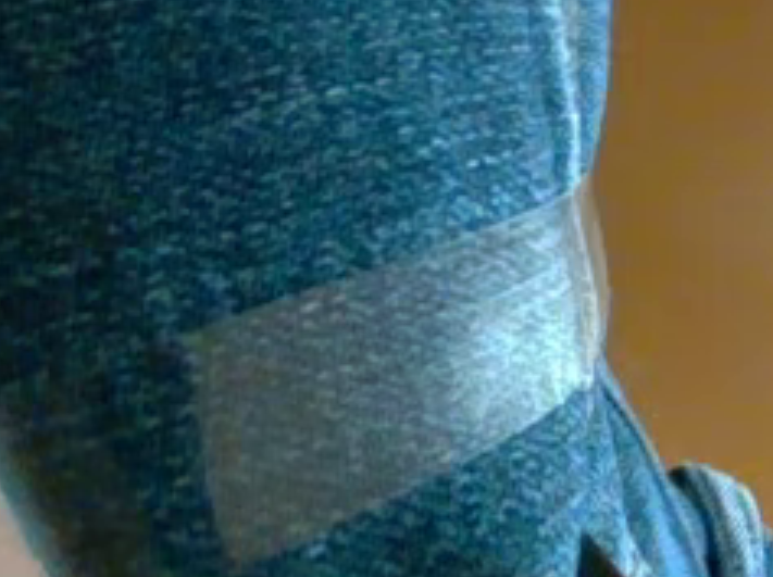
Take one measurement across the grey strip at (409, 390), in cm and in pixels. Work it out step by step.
True size ~ 1.3 cm
Endpoints: (368, 276), (440, 475)
Size in the image = sqrt((440 - 368)**2 + (475 - 276)**2) = 212 px
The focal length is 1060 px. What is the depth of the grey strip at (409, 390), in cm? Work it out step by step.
Distance from the camera = focal length * true size / size in the image = 1060 * 1.3 / 212 = 6.5 cm
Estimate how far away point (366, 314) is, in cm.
6.4
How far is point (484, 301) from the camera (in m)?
0.067
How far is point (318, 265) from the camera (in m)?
0.063
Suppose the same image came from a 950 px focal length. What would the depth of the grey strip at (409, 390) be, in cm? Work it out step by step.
Distance from the camera = focal length * true size / size in the image = 950 * 1.3 / 212 = 5.8 cm
